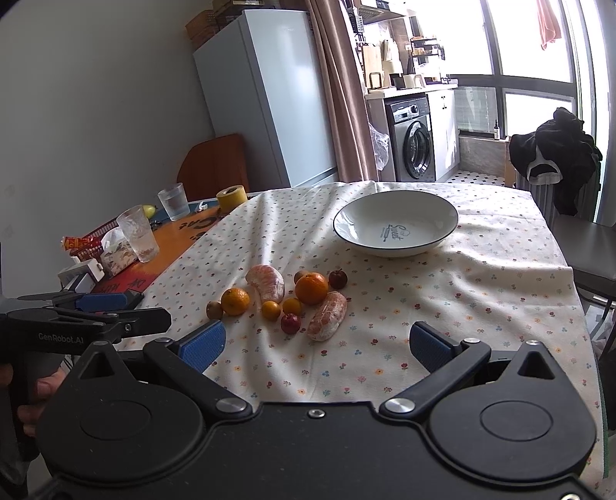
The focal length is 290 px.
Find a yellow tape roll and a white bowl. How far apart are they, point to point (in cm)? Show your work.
Yellow tape roll: at (231, 197), depth ≈ 73.3 cm
White bowl: at (388, 223), depth ≈ 49.7 cm
Difference across the image ≈ 36.5 cm
Depth difference = 73.3 - 49.7 = 23.6 cm
Straight-line distance = sqrt(difference across the image^2 + depth difference^2) = sqrt(36.5^2 + 23.6^2) = 43.5 cm
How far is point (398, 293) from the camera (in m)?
0.353
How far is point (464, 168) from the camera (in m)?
2.580
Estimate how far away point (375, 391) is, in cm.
24.9
